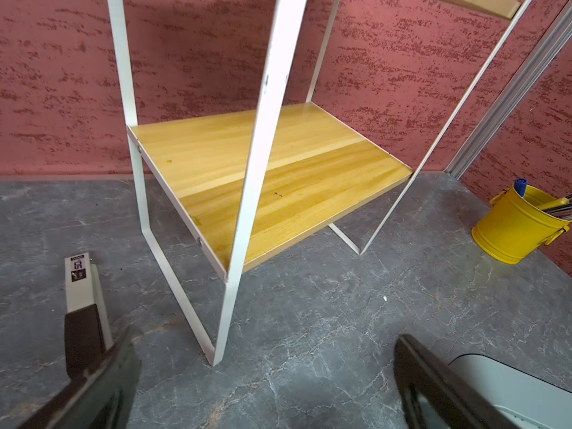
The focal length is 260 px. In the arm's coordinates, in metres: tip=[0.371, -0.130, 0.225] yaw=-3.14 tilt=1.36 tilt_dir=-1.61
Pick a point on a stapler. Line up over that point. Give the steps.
Stapler: at (81, 292)
Where the gripper would land: below the picture
Error right in the picture ≈ -0.152 m
Error up in the picture ≈ 0.107 m
Picture right, in the arm's axes = (cos(yaw), sin(yaw)) = (cos(-3.14), sin(-3.14)) = (-1.000, -0.002)
Picture up, in the arm's axes = (-sin(yaw), cos(yaw)) = (0.002, -1.000)
Move = error right × picture right + error up × picture up = -0.152 × (-1.000, -0.002) + 0.107 × (0.002, -1.000) = (0.152, -0.107) m
Goal = tip + move = (0.371, -0.130) + (0.152, -0.107) = (0.523, -0.237) m
Length of the move = √(0.152² + (-0.107)²) = 0.186 m
Lined up to begin with (within 0.02 m)? 0.186 ≥ 0.02, so no
